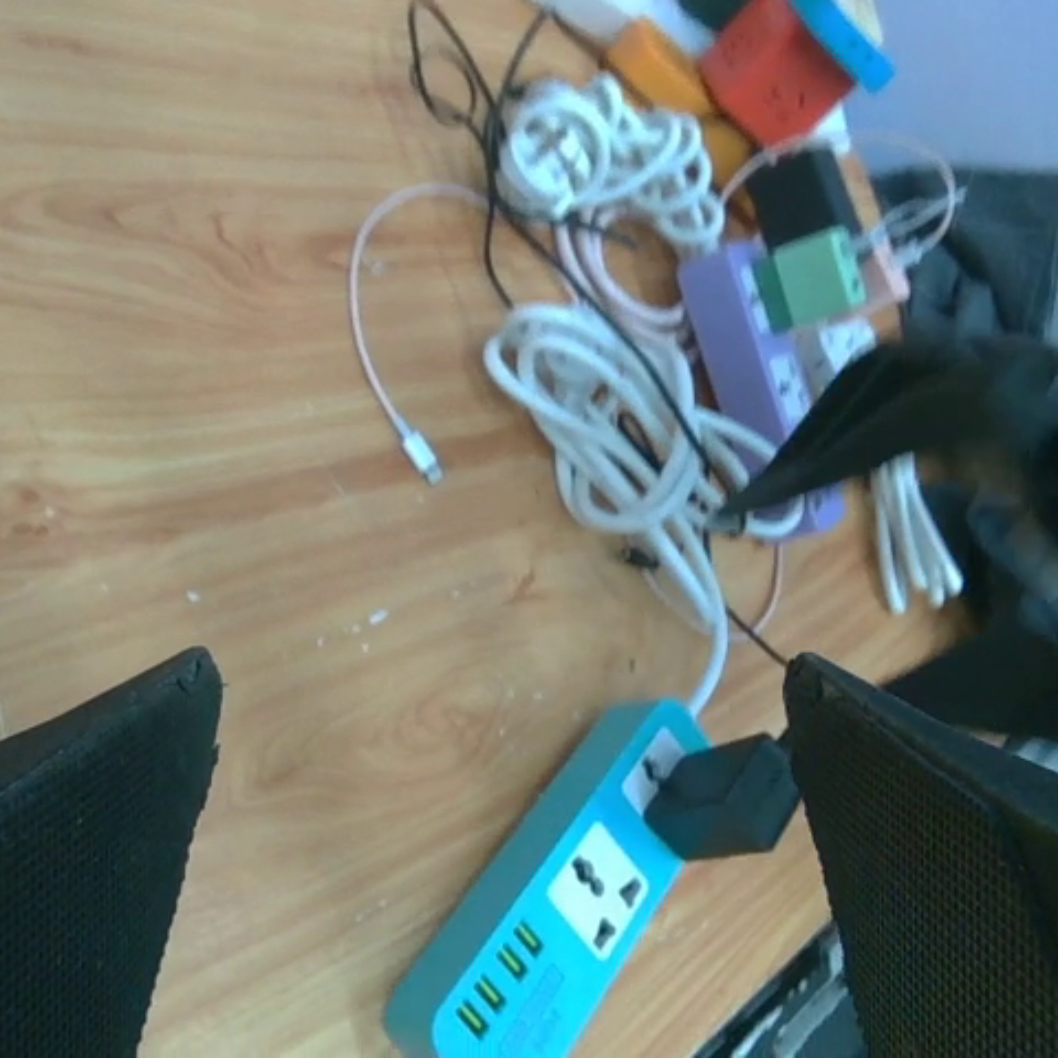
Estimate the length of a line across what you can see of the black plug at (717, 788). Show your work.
True size ≈ 3.7 cm
Endpoints: (707, 750), (735, 854)
Size in pixels = √((735 - 707)² + (854 - 750)²) = 108 px
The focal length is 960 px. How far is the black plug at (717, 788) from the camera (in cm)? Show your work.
Distance = focal length · true size / size in pixels = 960 · 3.7 / 108 = 32.9 cm
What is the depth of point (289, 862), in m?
0.31
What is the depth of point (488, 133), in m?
0.47
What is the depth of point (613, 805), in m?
0.35
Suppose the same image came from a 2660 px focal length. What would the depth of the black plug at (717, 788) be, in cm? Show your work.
Distance = focal length · true size / size in pixels = 2660 · 3.7 / 108 = 91.1 cm
